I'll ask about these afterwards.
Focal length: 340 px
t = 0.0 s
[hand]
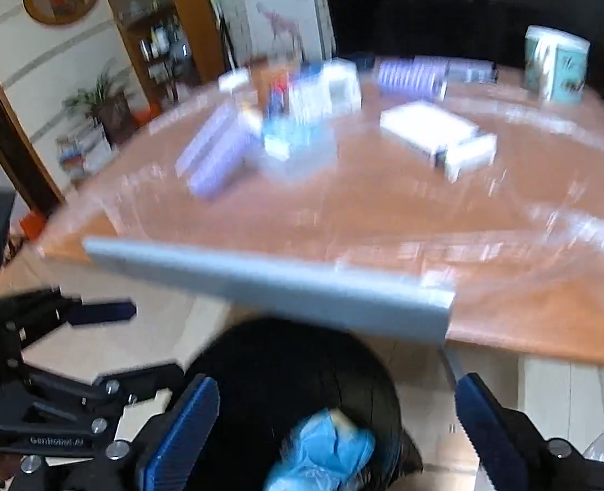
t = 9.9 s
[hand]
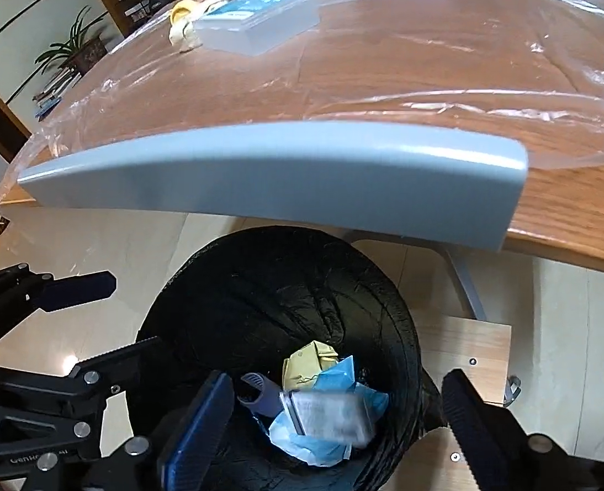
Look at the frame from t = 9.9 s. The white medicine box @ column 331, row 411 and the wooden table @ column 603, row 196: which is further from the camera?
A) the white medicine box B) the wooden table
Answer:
A) the white medicine box
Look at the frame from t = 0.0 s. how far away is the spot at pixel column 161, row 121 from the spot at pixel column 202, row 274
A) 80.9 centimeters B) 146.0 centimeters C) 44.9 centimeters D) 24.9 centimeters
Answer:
C) 44.9 centimeters
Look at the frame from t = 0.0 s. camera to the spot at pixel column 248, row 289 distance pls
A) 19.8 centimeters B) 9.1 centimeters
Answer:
A) 19.8 centimeters
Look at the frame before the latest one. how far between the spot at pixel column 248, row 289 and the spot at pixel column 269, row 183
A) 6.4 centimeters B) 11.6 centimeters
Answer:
B) 11.6 centimeters
